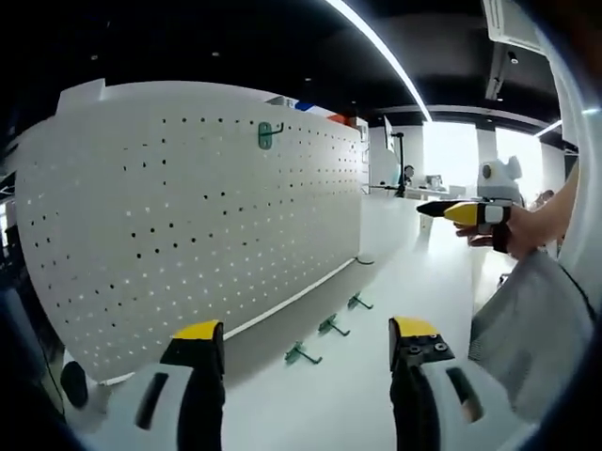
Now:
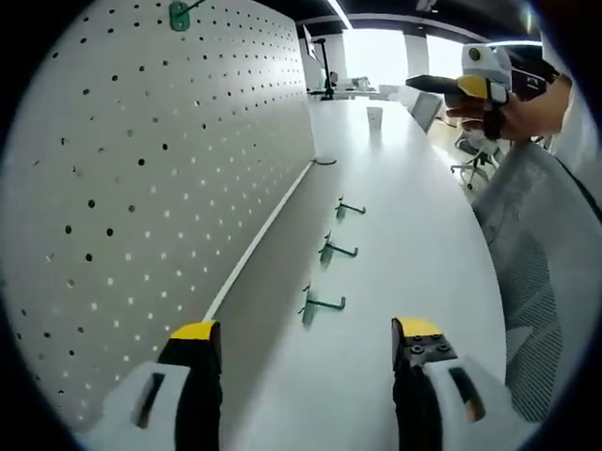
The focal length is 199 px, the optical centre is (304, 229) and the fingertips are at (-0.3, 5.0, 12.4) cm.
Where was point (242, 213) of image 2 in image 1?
[269, 288]
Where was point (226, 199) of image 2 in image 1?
[260, 275]
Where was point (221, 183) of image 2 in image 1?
[261, 263]
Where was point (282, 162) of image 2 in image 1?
[323, 254]
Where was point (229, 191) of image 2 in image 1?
[265, 270]
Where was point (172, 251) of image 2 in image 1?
[211, 292]
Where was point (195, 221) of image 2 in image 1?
[233, 281]
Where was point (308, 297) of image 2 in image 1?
[296, 347]
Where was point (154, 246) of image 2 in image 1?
[201, 284]
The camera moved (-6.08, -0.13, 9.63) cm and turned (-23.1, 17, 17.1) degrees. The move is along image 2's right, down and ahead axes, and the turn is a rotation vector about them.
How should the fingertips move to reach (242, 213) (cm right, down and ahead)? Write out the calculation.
Same point in image 1: (269, 288)
Lens distortion: too large to triangulate
Estimated depth: about 24.6 cm
Right of the camera: about -7.9 cm
Down from the camera: about -2.0 cm
Offset = (right, down, depth) - fingertips = (-7.9, -2.0, 24.6) - (-0.3, 5.0, 12.4) = (-7.6, -7.0, 12.2) cm
Between the fingers? no
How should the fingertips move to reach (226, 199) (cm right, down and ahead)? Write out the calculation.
Same point in image 1: (260, 275)
Lens distortion: too large to triangulate
Estimated depth: about 21.3 cm
Right of the camera: about -8.9 cm
Down from the camera: about -3.4 cm
Offset = (right, down, depth) - fingertips = (-8.9, -3.4, 21.3) - (-0.3, 5.0, 12.4) = (-8.6, -8.4, 8.9) cm
Between the fingers? no
